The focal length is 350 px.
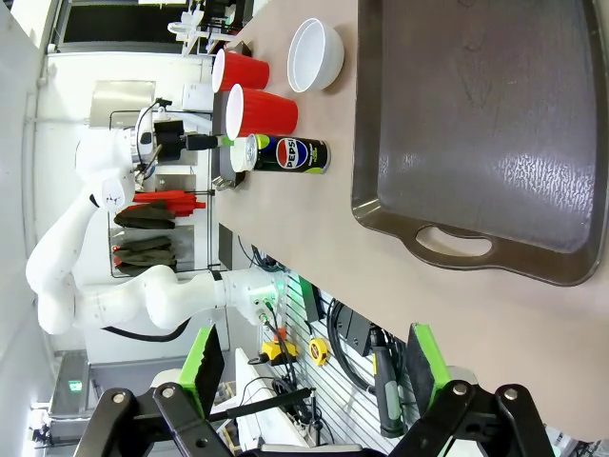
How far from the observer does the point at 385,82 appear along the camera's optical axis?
1.212 ft

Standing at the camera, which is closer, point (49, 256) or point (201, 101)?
point (49, 256)

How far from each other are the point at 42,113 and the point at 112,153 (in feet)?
12.174

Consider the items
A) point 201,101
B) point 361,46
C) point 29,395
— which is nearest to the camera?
point 361,46

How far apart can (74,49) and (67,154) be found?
1.224m

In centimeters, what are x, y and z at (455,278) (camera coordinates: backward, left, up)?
(-30.8, -13.9, -4.0)

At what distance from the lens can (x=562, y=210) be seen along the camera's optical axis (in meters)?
0.206

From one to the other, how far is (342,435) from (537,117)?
820 millimetres

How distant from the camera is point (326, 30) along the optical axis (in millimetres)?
396

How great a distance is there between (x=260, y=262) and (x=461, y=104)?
84.2 centimetres

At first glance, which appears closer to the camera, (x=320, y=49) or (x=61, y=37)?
(x=320, y=49)

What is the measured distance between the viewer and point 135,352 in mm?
4262

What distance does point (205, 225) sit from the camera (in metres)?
4.475

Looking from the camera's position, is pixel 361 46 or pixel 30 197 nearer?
pixel 361 46

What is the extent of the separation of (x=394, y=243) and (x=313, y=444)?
695 mm

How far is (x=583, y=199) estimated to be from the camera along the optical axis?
0.189 metres

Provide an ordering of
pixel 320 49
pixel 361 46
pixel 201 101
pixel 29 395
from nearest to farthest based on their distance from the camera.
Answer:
pixel 361 46 < pixel 320 49 < pixel 29 395 < pixel 201 101

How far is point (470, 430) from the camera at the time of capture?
0.285ft

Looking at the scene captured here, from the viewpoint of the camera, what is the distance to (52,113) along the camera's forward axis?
2974 millimetres

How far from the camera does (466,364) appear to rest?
293 millimetres

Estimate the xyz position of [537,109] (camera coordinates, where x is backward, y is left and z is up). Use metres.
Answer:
(-0.214, -0.176, 0.098)

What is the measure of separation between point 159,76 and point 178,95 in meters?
0.335

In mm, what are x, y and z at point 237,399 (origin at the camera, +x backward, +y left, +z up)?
(-1214, 277, -630)
